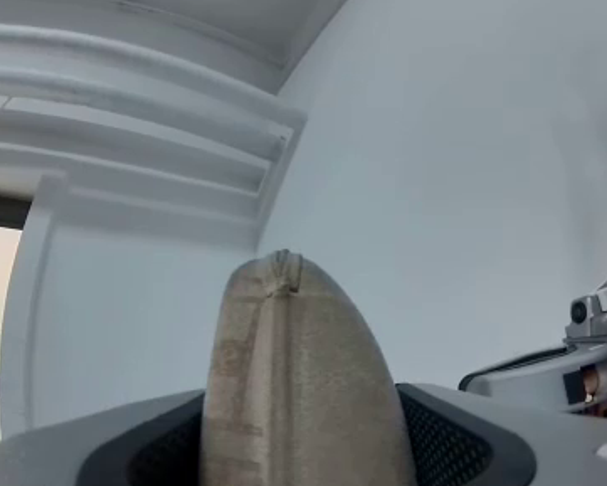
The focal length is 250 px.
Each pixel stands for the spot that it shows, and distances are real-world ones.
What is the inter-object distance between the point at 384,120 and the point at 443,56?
0.777 feet

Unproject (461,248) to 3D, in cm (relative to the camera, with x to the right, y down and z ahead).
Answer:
(29.5, 0.6, 42.7)

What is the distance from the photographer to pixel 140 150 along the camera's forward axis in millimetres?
1147

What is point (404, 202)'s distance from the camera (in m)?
0.57

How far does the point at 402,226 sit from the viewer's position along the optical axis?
564 millimetres

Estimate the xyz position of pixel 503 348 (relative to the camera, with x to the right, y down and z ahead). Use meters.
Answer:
(0.319, 0.164, 0.317)

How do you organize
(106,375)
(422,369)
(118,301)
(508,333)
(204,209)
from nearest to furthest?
1. (508,333)
2. (422,369)
3. (106,375)
4. (118,301)
5. (204,209)

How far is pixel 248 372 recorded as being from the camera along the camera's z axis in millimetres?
62

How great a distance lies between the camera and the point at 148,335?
91.6 cm

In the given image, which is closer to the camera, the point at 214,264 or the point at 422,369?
the point at 422,369

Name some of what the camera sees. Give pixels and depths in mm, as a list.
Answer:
- case [301, 470]: 47 mm

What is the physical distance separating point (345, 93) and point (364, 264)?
667 mm

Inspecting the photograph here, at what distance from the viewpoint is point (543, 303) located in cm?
28.4

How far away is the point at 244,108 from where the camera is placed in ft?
3.27

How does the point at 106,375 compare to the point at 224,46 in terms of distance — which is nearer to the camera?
the point at 106,375

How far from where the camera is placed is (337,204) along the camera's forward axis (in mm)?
803

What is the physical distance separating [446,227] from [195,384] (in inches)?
42.45

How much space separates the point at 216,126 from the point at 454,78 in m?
0.95
